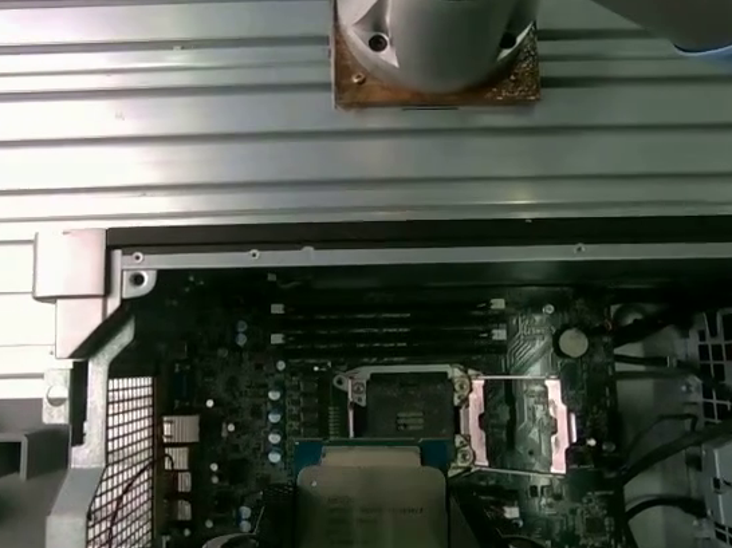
<question>Answer this for the image: the open black socket near (402, 406) closer to the camera than the cpu near (372, 527)? Write 1 for yes and 0 for no.</question>
<answer>0</answer>
<question>Give me the depth of the spot at pixel (184, 59).</question>
<answer>420 mm</answer>
<question>depth of the spot at pixel (309, 282)</question>
<answer>366 mm</answer>
